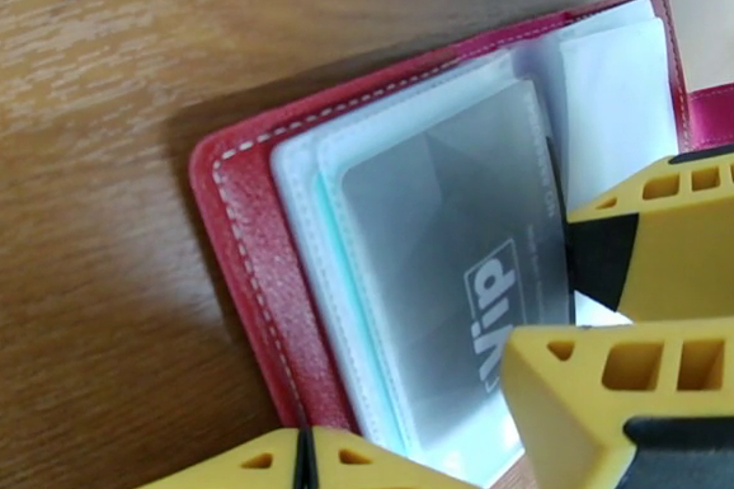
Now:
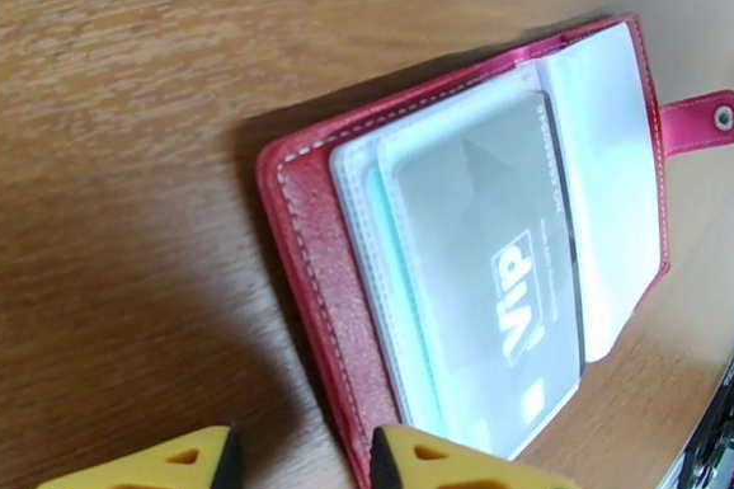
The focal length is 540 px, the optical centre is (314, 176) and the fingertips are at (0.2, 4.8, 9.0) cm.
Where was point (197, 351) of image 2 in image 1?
[138, 369]
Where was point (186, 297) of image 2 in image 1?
[120, 312]
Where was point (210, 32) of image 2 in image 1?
[140, 10]
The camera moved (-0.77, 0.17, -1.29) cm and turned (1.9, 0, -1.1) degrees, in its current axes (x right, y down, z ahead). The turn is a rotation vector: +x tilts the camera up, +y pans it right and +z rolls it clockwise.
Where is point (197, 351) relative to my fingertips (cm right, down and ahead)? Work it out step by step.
Match in image 1: (138, 369)
Lens distortion: too large to triangulate
Depth by eye: about 8.8 cm
Right of the camera: about -2.0 cm
Down from the camera: about 3.0 cm
From the fingertips = (right, down, depth) - fingertips = (-2.0, 3.0, 8.8) - (0.2, 4.8, 9.0) = (-2.2, -1.8, -0.2) cm
If I closed now, would that point be between the fingertips? maybe
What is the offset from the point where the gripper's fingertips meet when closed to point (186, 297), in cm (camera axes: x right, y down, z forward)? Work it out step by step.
Match in image 1: (120, 312)
Lens distortion: too large to triangulate
Depth by eye: about 8.7 cm
Right of the camera: about -2.2 cm
Down from the camera: about 2.0 cm
From the fingertips = (right, down, depth) - fingertips = (-2.2, 2.0, 8.7) - (0.2, 4.8, 9.0) = (-2.4, -2.8, -0.3) cm
If I closed now, would that point be between the fingertips? no
